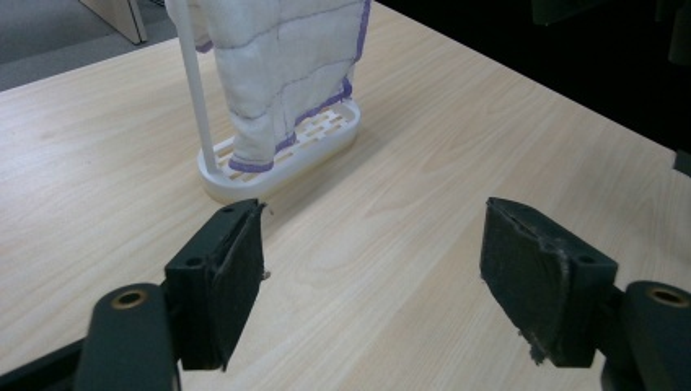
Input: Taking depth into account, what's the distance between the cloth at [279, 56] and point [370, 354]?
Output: 8.0 inches.
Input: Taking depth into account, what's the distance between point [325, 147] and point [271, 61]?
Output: 4.6 inches.
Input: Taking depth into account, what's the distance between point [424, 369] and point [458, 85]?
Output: 14.0 inches.
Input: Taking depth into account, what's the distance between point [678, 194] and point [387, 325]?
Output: 14.6 inches.
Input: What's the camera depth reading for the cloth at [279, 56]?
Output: 8.8 inches.
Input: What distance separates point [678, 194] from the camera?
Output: 15.0 inches.
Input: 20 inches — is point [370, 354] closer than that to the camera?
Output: Yes.
